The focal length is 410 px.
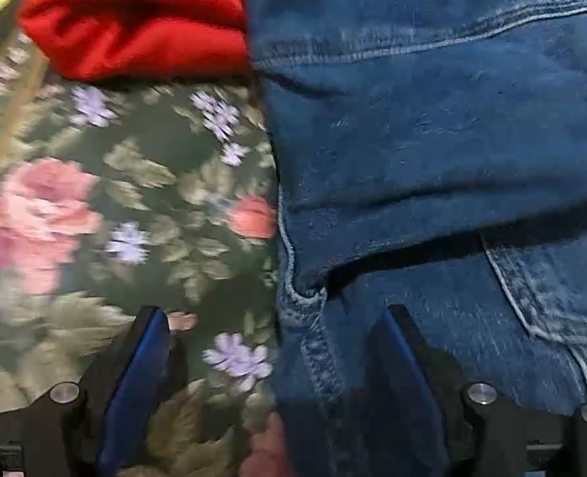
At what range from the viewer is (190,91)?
0.186 m

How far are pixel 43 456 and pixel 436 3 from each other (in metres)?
0.221

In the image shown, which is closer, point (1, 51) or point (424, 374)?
point (424, 374)

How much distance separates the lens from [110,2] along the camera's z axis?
6.04 inches

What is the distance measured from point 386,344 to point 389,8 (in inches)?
5.86

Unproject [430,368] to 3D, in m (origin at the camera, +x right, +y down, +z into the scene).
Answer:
(0.032, 0.031, 0.088)

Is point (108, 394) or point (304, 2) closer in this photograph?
point (108, 394)

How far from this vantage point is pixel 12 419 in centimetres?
6.5

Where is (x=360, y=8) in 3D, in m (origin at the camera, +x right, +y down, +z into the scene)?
(0.032, -0.106, 0.165)

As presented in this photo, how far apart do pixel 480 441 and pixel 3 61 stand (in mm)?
261

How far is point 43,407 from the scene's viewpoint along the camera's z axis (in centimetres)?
6.6

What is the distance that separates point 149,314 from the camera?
0.341ft

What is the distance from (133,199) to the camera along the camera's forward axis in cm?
14.9

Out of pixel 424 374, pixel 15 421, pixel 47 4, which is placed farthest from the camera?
pixel 47 4

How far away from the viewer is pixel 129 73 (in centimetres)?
17.3

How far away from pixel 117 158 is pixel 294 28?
98 millimetres

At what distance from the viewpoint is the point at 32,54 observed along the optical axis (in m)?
0.175

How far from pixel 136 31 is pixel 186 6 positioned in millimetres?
27

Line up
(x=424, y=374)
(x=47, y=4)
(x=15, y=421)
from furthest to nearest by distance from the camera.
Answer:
(x=47, y=4) > (x=424, y=374) > (x=15, y=421)

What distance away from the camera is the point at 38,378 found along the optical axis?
0.105 meters

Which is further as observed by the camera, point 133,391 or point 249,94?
point 249,94

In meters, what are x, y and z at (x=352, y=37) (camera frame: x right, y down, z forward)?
(0.028, -0.089, 0.164)

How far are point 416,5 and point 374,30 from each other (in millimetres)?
28
